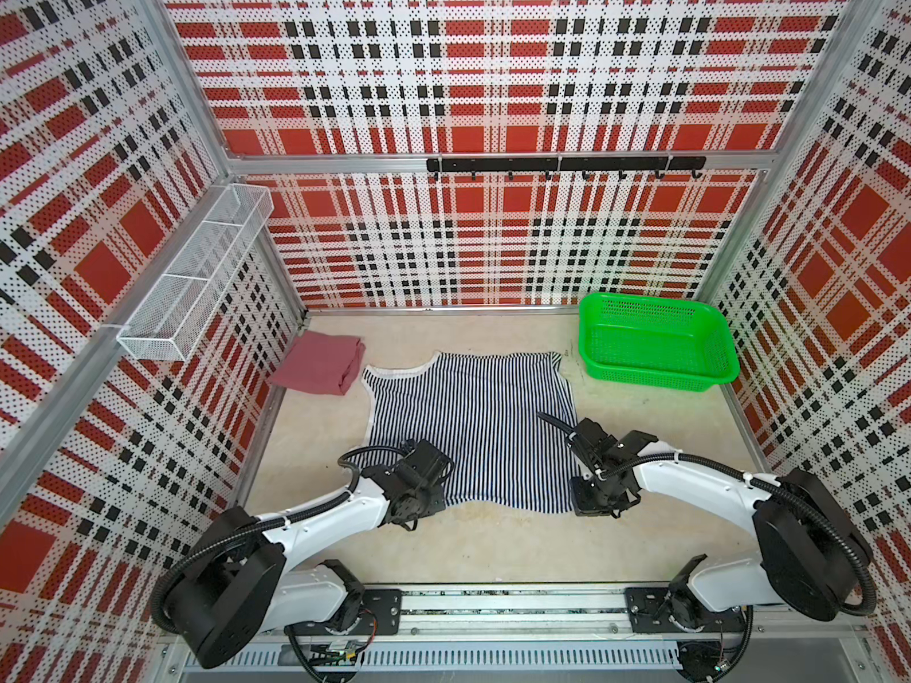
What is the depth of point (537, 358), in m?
1.113
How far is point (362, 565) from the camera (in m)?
0.807
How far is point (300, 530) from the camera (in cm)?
47.9
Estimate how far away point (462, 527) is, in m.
0.855
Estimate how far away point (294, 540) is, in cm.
46.4
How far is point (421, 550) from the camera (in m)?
0.825
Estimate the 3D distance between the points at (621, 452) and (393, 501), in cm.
34.4
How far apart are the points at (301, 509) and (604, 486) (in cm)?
46.7
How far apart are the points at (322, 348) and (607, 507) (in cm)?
80.2
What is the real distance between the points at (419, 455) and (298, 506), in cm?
22.0
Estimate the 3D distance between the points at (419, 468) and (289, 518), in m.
0.239
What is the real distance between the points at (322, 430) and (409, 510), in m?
0.431
